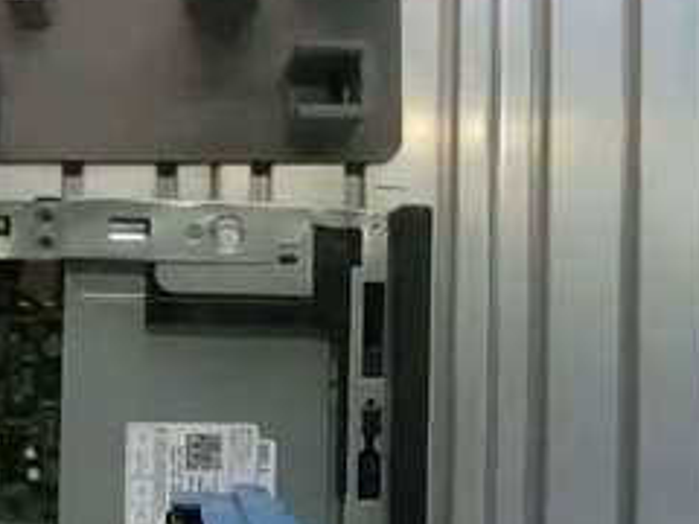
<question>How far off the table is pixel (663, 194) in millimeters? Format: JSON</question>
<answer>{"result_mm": 0}</answer>
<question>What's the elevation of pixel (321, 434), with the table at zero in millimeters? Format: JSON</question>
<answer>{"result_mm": 160}</answer>
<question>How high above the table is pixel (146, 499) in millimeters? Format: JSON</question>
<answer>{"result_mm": 159}</answer>
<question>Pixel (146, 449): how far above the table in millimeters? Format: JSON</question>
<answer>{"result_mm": 159}</answer>
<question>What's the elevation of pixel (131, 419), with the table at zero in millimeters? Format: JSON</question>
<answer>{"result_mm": 159}</answer>
